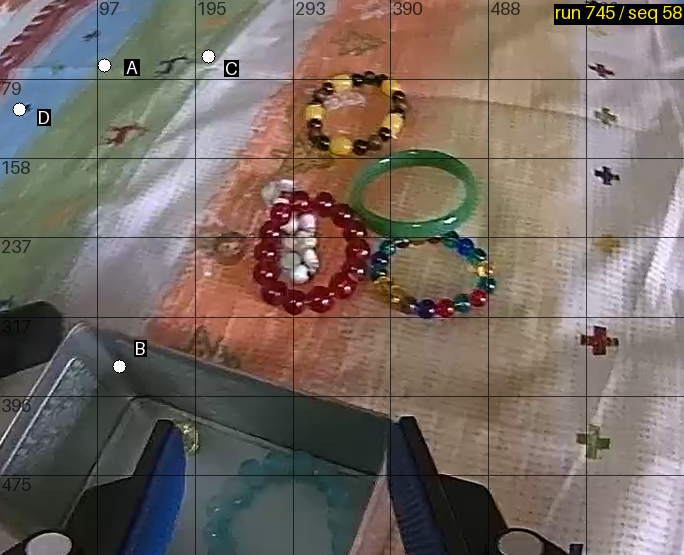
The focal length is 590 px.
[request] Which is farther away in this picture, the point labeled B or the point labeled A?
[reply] The point labeled A
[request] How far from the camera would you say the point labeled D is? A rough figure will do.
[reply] 450 millimeters
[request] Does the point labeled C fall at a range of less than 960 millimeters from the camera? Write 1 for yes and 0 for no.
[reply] 1
